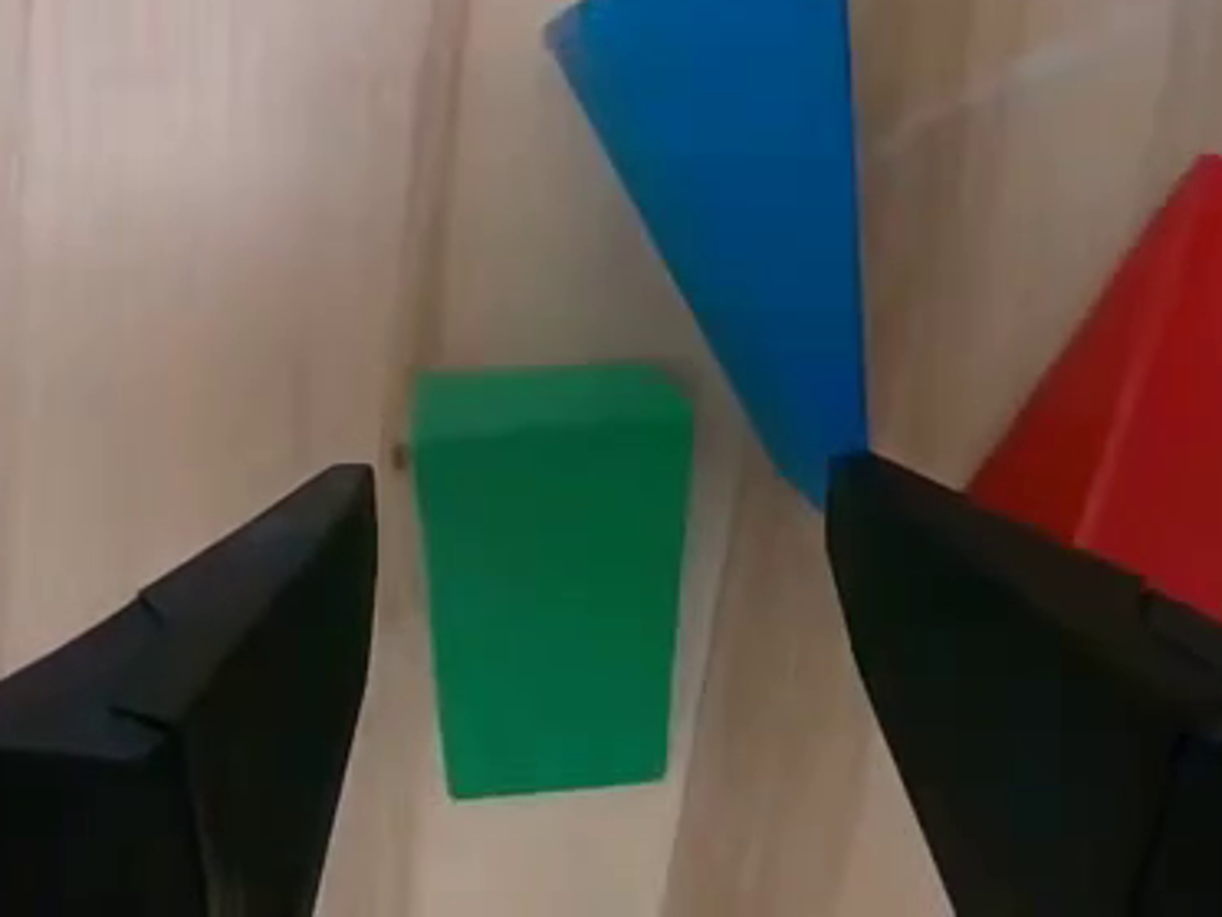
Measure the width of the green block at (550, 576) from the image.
The green block at (550, 576): about 3.0 cm.

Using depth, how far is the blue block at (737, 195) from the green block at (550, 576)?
Somewhere around 5.0 cm.

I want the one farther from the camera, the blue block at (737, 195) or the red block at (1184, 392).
I'd go with the red block.

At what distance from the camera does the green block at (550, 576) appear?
It's about 12.4 cm away.

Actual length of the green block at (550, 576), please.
About 5.5 cm, I think.

